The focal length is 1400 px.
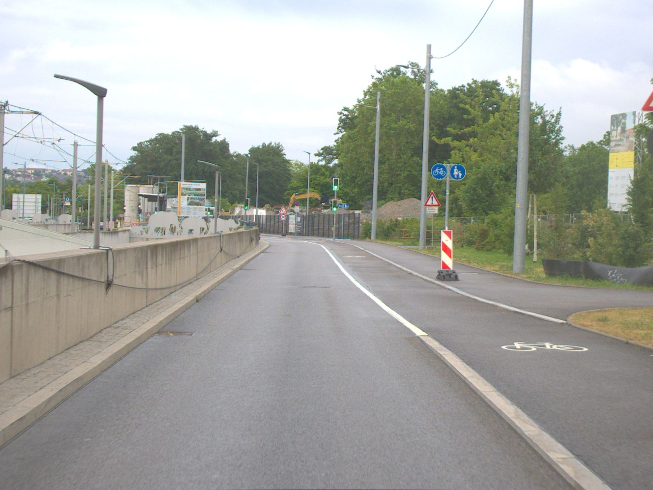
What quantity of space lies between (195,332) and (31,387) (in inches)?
293

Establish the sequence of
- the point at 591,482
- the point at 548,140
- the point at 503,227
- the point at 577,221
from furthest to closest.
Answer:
the point at 503,227 → the point at 577,221 → the point at 548,140 → the point at 591,482

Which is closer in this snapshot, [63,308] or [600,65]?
[63,308]

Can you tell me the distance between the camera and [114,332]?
16950mm

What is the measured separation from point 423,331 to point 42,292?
307 inches

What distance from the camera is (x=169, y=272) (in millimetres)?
23489

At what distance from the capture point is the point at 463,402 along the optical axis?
11.9 m

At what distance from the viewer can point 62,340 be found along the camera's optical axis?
45.2 feet

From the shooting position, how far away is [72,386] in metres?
11.6

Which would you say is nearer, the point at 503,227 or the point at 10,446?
the point at 10,446

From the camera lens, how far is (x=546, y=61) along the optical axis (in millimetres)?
40281

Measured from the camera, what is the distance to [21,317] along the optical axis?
11835mm

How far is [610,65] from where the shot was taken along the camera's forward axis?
15.5 m

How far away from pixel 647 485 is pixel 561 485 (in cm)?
63

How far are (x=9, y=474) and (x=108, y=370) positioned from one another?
16.8ft

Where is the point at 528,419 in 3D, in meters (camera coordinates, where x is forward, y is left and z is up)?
(10.60, -1.53, -1.32)

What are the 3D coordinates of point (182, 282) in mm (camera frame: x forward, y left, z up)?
(26065, 2681, -696)

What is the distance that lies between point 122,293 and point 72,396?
6.49 m

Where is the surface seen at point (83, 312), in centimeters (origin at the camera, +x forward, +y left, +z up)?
(1488, 258, -71)

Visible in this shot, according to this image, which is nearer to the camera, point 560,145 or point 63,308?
point 63,308

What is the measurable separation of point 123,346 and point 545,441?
6873 mm

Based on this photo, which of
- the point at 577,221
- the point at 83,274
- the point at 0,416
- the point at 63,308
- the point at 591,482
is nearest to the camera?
the point at 591,482

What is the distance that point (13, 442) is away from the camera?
9.24 meters
